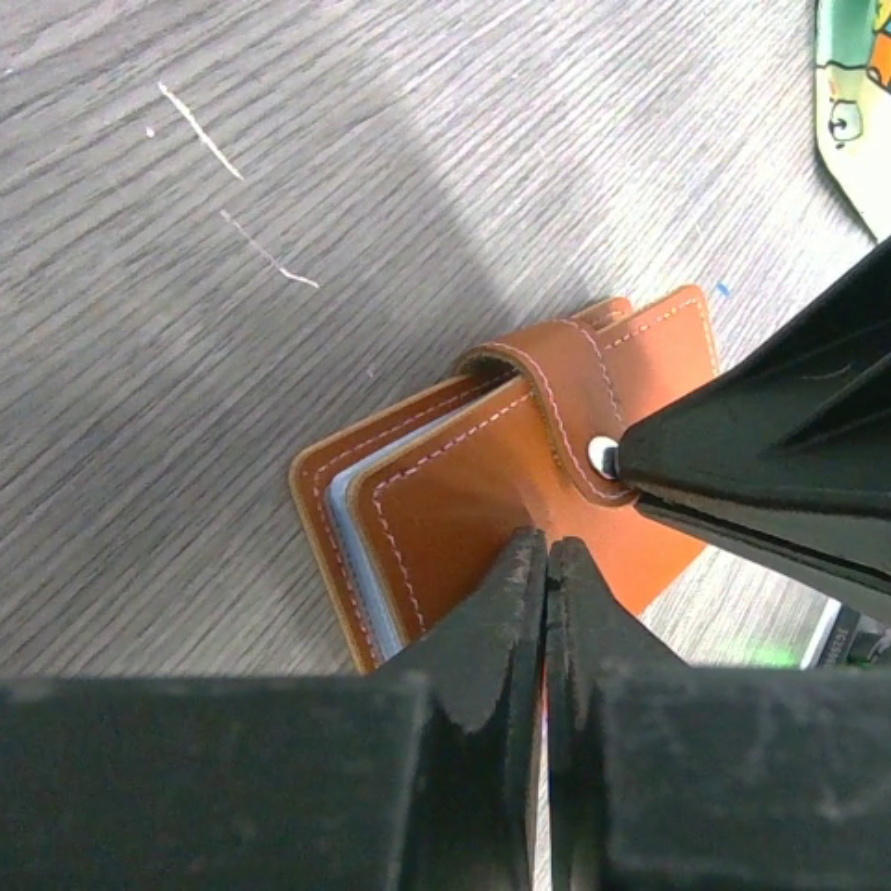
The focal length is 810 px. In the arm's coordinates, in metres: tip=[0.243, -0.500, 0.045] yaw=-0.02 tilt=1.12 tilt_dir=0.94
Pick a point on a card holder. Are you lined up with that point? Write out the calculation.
Card holder: at (463, 464)
Where the gripper would land, going straight down: (539, 546)
Gap right in the image ≈ -0.016 m
Gap up in the image ≈ 0.016 m
Image right, in the arm's axes = (cos(yaw), sin(yaw)) = (cos(-0.02), sin(-0.02)) = (1.000, -0.020)
Image up, in the arm's axes = (-sin(yaw), cos(yaw)) = (0.020, 1.000)
Move = gap right * image right + gap up * image up = -0.016 * (1.000, -0.020) + 0.016 * (0.020, 1.000) = (-0.016, 0.016) m
New position = tip + move = (0.243, -0.500) + (-0.016, 0.016) = (0.227, -0.484) m
Length of the move = sqrt((-0.016)^2 + 0.016^2) = 0.023 m
Lined up (within 0.02 m)? 0.023 >= 0.02, so no
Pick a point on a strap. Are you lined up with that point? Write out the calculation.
Strap: at (550, 351)
Where the gripper would land, going straight down: (539, 546)
Gap right in the image ≈ 0.006 m
Gap up in the image ≈ 0.037 m
Image right, in the arm's axes = (cos(yaw), sin(yaw)) = (cos(-0.02), sin(-0.02)) = (1.000, -0.020)
Image up, in the arm's axes = (-sin(yaw), cos(yaw)) = (0.020, 1.000)
Move = gap right * image right + gap up * image up = 0.006 * (1.000, -0.020) + 0.037 * (0.020, 1.000) = (0.007, 0.037) m
New position = tip + move = (0.243, -0.500) + (0.007, 0.037) = (0.250, -0.463) m
Length of the move = sqrt(0.007^2 + 0.037^2) = 0.038 m
Lined up (within 0.02 m)? 0.038 >= 0.02, so no
